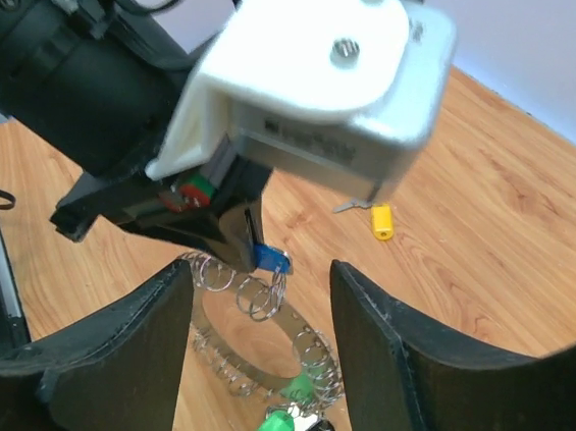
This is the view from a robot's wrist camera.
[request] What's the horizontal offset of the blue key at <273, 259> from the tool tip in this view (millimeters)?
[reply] Right 10 mm
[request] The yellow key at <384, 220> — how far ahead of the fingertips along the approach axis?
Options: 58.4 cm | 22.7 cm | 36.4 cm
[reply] 22.7 cm
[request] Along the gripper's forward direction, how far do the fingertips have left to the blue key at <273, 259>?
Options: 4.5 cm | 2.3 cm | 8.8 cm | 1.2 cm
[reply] 4.5 cm
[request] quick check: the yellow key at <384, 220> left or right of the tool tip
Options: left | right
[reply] right
